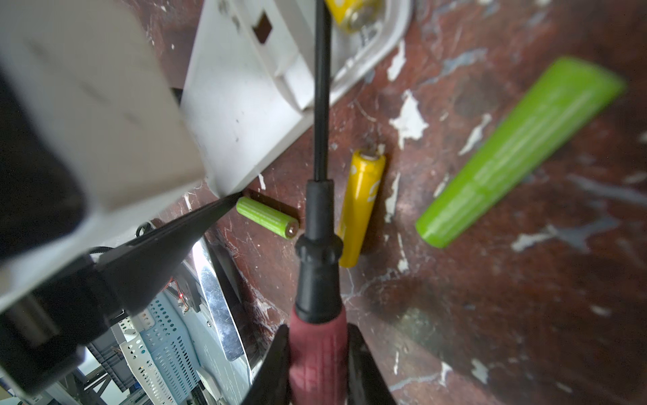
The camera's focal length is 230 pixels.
On screen, is the remote positioned down or up compared with the loose yellow battery?
A. down
B. up
B
The remote stays put; if you carried the loose yellow battery there, would you move it right or left across the image?
A. right
B. left
B
Compared with 3 cm, is the loose yellow battery narrower?
A. No
B. Yes
B
